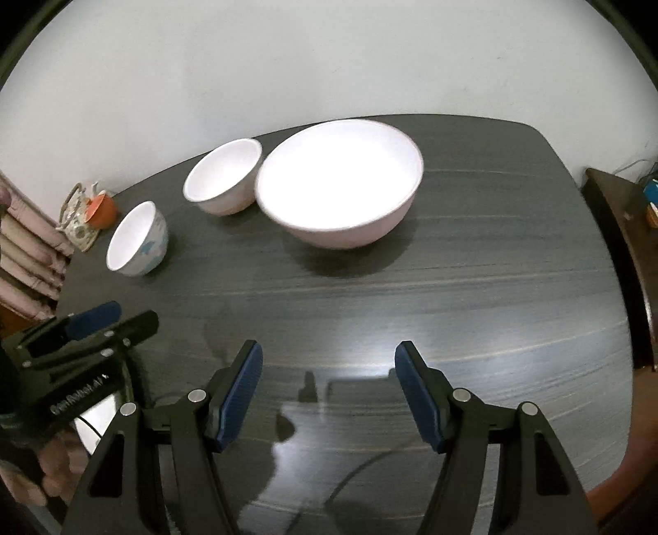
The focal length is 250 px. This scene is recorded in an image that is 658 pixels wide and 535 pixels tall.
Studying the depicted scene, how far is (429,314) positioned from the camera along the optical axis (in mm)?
220

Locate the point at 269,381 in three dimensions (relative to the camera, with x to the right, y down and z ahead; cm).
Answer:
(-5.4, 9.9, 22.2)

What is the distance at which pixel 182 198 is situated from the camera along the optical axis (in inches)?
15.05

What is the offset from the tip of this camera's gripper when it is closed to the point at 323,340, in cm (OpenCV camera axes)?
(-0.4, 2.2, 10.0)

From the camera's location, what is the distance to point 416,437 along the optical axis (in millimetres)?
174

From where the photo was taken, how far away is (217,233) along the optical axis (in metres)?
0.318

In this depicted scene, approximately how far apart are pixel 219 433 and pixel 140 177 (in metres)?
0.676

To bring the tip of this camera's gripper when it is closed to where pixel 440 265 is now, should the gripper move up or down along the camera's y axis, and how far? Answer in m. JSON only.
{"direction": "up", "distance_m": 0.049}

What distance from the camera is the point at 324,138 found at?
24.6cm

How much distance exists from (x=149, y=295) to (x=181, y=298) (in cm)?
7.6

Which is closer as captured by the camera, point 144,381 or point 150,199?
point 144,381

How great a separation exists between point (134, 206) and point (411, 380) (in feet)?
2.028

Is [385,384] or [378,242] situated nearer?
[385,384]

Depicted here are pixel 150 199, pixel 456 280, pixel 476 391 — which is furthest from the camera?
pixel 150 199

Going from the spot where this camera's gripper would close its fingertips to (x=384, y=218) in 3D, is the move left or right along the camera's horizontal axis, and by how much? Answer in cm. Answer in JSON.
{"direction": "right", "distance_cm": 4.1}

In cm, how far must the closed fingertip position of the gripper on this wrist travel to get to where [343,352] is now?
9.8

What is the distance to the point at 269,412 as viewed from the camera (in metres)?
0.208

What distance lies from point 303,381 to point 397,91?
0.437 metres

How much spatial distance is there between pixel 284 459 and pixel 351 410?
80mm

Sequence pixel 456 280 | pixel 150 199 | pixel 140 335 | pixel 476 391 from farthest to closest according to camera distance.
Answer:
pixel 150 199 → pixel 140 335 → pixel 456 280 → pixel 476 391

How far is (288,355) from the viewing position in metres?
0.229

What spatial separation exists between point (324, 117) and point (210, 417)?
456 millimetres

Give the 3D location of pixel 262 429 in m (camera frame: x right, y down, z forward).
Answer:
(-0.060, 0.143, 0.202)

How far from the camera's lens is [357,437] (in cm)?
18.6

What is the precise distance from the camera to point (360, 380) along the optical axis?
0.680ft

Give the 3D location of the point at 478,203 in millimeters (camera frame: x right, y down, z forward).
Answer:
(185, -90, 258)

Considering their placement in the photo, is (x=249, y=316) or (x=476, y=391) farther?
(x=249, y=316)
